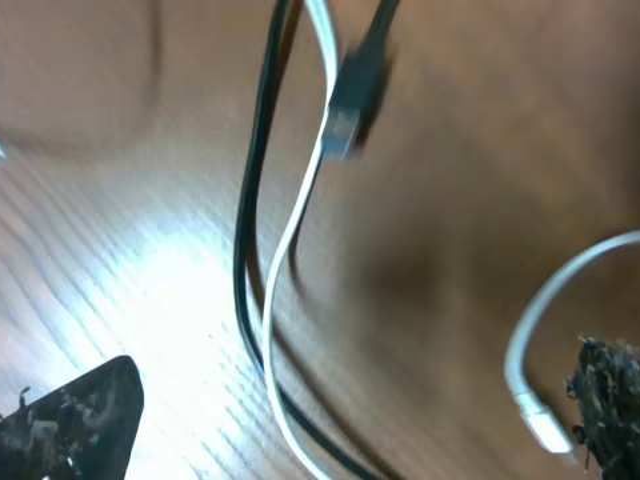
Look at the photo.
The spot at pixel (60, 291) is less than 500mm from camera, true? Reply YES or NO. YES
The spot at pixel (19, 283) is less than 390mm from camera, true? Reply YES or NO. YES
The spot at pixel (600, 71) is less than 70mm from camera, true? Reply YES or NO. NO
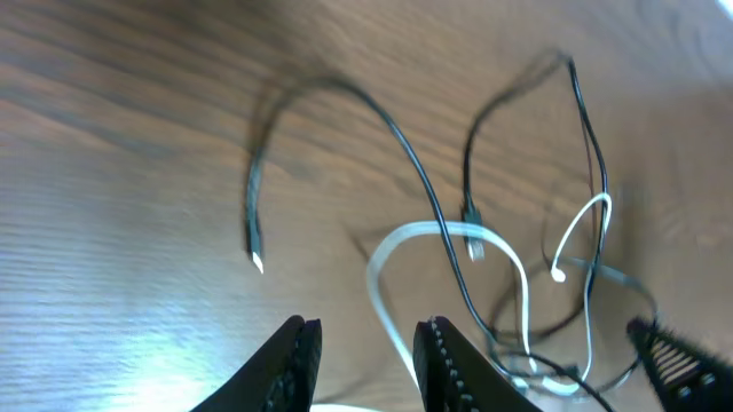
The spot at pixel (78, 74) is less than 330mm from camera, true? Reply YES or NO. YES
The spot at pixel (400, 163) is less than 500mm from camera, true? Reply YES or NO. YES
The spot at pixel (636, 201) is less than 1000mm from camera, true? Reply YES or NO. YES
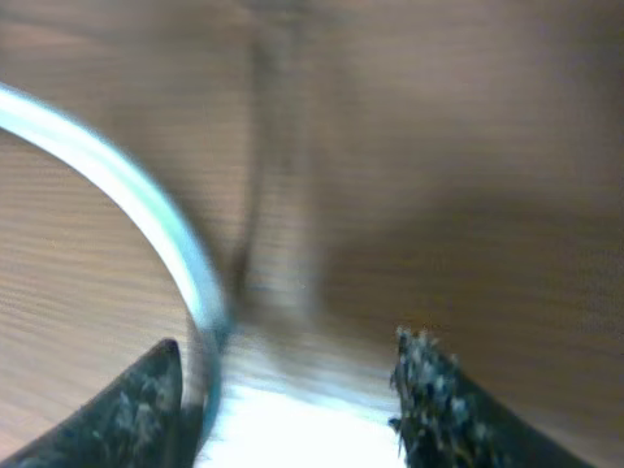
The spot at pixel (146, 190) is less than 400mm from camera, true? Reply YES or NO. YES
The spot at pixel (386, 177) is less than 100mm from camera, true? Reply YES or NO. NO
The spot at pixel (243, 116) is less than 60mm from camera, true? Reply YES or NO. NO
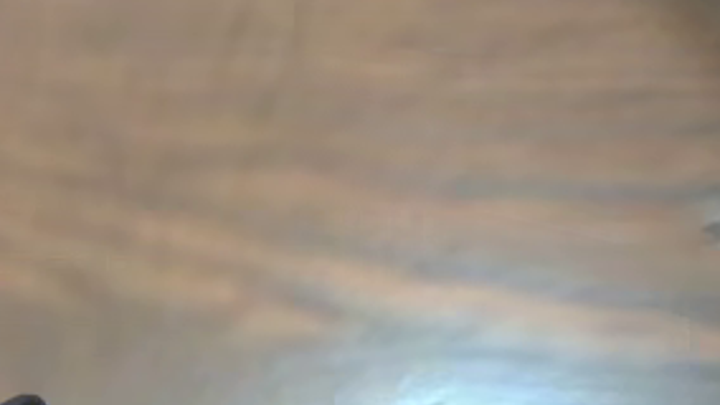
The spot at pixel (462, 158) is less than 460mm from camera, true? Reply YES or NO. YES
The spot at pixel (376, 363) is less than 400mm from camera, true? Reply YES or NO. YES
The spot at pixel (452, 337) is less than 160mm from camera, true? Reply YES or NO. NO
